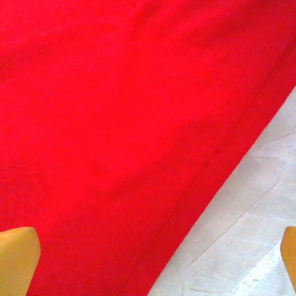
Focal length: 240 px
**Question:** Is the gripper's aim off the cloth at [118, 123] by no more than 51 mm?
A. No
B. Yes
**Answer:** B

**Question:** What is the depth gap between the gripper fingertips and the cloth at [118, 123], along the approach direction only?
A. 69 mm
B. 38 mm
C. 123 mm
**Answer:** C

